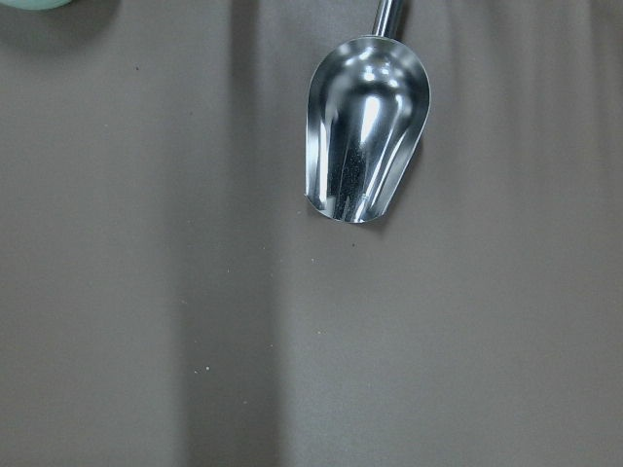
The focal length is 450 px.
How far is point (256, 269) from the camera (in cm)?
39.6
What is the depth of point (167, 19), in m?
0.409
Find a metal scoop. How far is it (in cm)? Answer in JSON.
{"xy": [368, 106], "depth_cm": 37.2}
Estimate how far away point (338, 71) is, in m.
0.363
